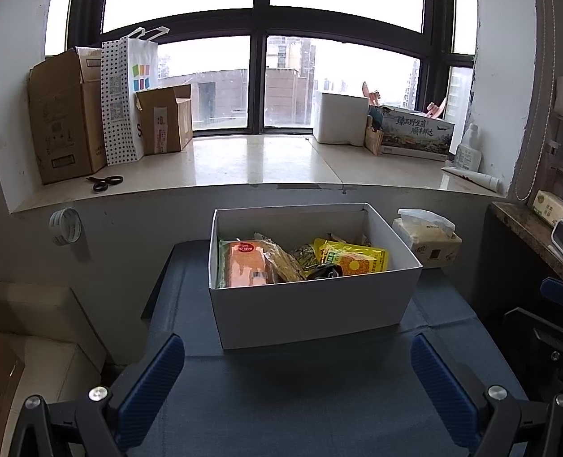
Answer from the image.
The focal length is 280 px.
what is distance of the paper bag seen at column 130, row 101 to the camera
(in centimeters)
65.7 cm

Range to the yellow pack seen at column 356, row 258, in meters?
0.430 m

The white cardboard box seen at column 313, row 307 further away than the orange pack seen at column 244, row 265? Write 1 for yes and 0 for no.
0

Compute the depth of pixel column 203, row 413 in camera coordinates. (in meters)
0.273 m

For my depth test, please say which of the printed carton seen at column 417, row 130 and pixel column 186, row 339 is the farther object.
the printed carton seen at column 417, row 130

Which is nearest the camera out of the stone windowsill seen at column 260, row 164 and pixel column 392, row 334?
pixel column 392, row 334

